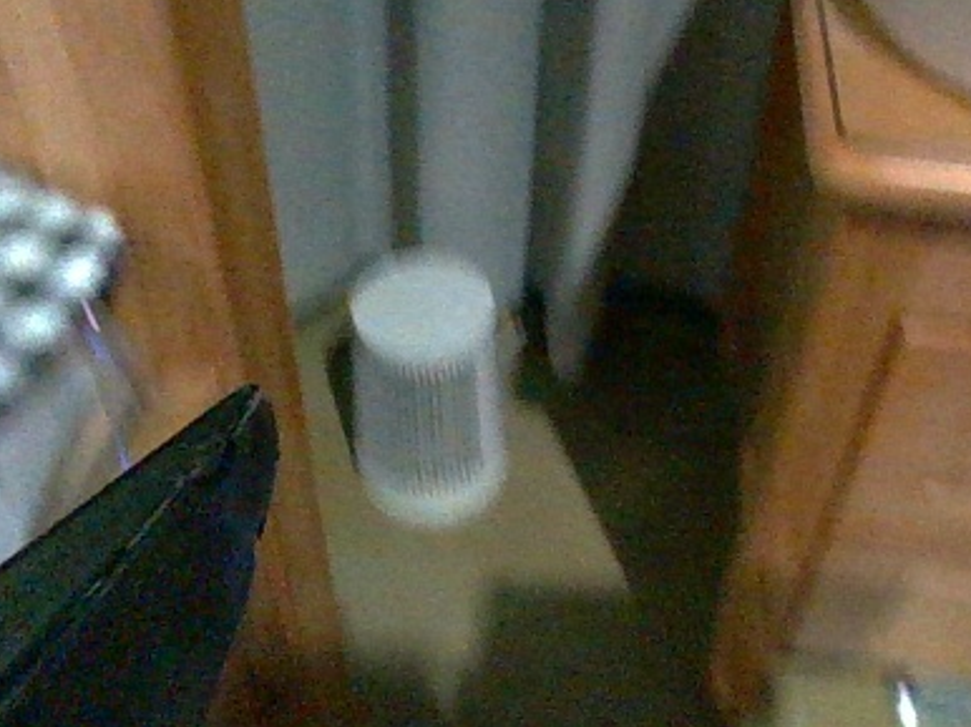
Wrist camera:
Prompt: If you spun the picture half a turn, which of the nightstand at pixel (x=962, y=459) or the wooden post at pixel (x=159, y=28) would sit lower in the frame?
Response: the wooden post

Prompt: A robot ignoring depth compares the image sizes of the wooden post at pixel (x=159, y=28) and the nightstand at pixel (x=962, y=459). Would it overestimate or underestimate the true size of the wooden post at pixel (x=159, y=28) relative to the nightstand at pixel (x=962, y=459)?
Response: overestimate

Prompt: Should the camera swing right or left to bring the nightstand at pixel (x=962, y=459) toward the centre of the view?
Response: right

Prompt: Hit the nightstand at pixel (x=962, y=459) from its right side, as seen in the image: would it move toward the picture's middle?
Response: yes

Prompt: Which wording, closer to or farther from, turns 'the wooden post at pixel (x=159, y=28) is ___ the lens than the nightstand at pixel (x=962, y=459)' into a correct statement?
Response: closer to

